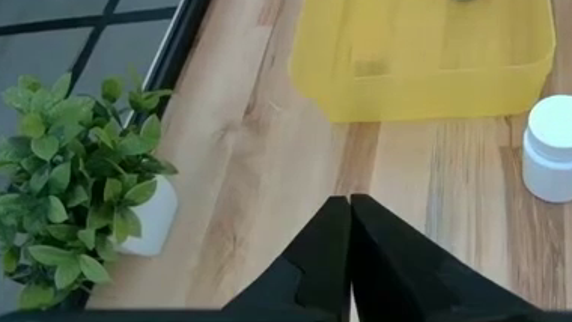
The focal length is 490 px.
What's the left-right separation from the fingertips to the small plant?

left by 16cm

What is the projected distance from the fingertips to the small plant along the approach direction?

20cm

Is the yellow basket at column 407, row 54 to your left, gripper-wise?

nope

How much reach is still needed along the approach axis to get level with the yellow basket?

33cm

